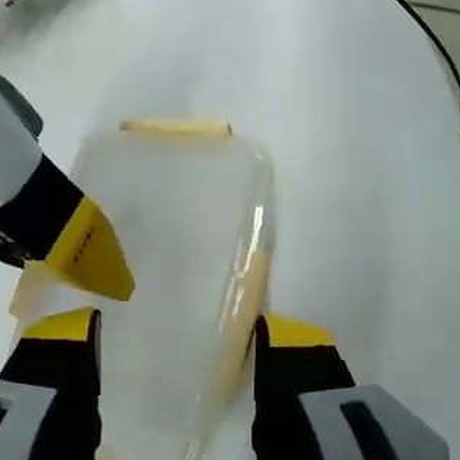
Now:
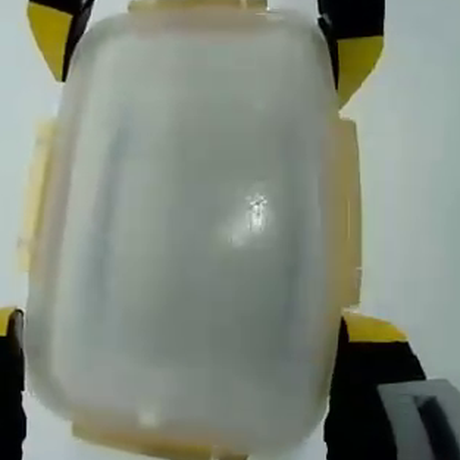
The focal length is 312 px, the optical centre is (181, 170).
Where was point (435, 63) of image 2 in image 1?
[303, 231]
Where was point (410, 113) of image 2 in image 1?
[234, 304]
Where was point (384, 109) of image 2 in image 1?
[200, 299]
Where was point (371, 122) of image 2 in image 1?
[179, 313]
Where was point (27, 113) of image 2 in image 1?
out of view
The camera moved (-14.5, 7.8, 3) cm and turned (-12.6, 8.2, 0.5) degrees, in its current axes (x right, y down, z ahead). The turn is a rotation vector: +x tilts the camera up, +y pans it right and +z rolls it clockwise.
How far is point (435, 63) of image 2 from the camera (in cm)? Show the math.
Match in image 1: (303, 231)
Lens distortion: too large to triangulate
Depth ≈ 16.8 cm
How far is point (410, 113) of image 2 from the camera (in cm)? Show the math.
Match in image 1: (234, 304)
Lens distortion: too large to triangulate
Depth ≈ 16.2 cm
